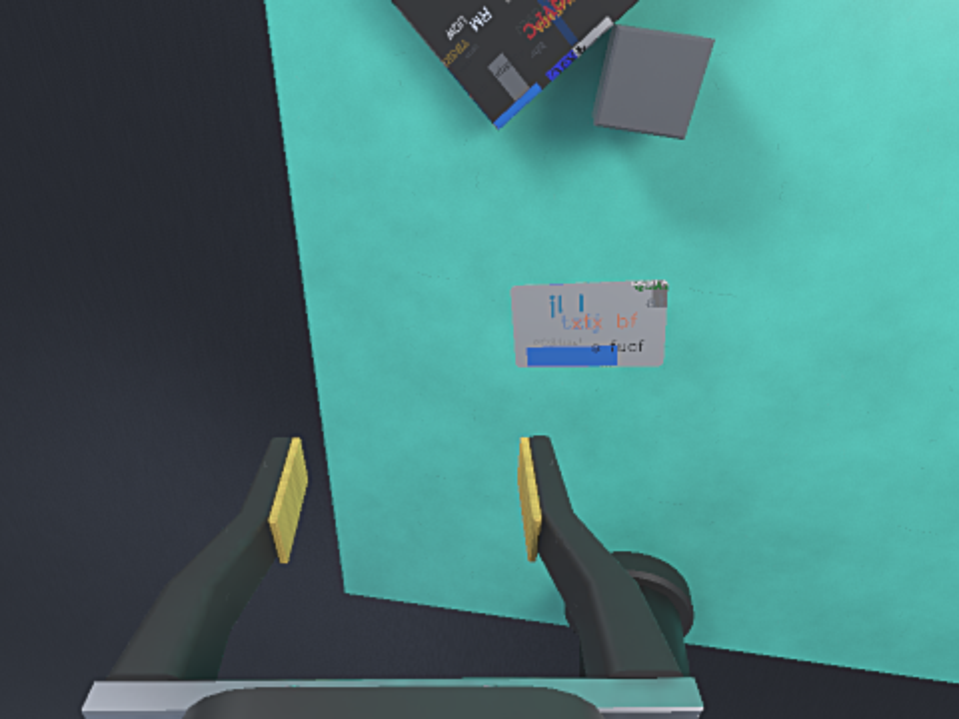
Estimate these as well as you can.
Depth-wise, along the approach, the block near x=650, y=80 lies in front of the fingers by 15.1 cm.
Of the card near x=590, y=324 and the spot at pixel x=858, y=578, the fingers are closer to the card near x=590, y=324.
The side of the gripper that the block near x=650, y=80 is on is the right.
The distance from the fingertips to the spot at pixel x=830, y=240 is 26.2 cm.
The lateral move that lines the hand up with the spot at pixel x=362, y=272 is 3.9 cm to the left.
